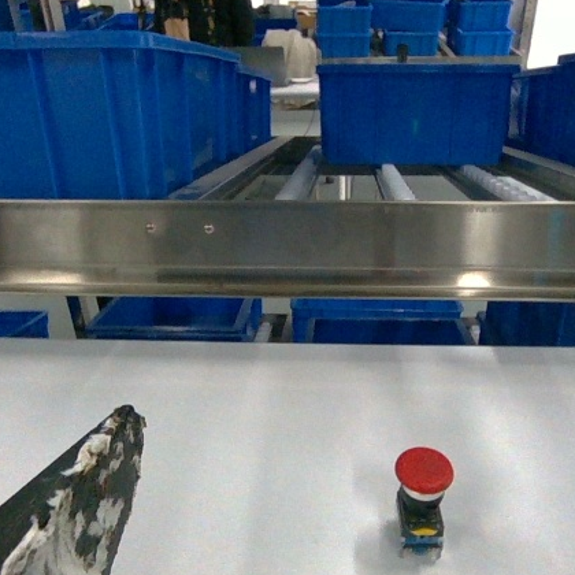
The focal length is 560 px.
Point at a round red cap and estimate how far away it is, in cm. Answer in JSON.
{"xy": [423, 468], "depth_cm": 36.6}
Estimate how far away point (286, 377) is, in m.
0.571
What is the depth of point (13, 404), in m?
0.538
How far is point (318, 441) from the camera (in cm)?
49.1
